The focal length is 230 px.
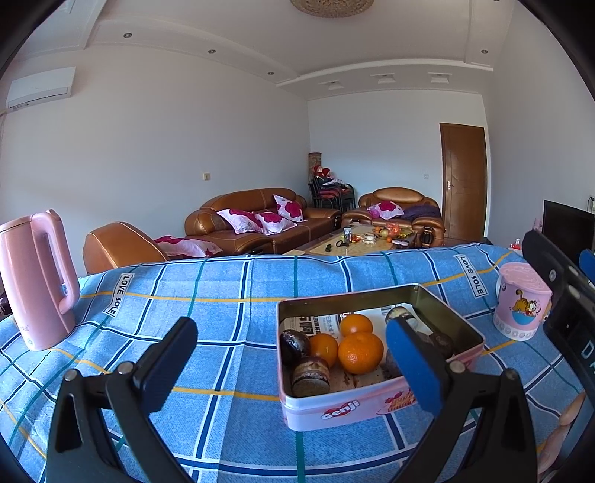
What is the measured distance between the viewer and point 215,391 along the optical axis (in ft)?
0.602

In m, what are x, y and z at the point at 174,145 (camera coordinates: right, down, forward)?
(-1.288, -1.203, 2.079)

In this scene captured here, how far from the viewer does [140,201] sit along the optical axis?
1.876 metres

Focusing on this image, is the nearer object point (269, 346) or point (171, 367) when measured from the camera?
point (171, 367)

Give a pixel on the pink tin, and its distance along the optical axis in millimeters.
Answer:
[356,405], 138 millimeters

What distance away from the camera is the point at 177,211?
7.465 feet

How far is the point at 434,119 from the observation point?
290.5 cm

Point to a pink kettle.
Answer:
(37, 282)

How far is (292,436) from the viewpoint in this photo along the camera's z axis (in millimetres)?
140

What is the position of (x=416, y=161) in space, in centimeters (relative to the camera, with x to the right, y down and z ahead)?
(222.1, -165.1, 334.5)

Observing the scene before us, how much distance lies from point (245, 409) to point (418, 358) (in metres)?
0.161

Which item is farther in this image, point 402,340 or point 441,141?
point 441,141

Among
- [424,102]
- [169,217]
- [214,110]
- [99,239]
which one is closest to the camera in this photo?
[99,239]

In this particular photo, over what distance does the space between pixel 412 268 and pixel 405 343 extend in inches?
11.44

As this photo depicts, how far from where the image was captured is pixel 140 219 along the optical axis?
1.917 meters

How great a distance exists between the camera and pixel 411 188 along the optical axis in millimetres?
3529

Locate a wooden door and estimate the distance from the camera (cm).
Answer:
(463, 182), 298.5 cm

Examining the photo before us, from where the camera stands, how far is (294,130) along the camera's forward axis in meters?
3.825

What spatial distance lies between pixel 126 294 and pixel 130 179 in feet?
6.854

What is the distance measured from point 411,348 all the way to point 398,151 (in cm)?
430.4
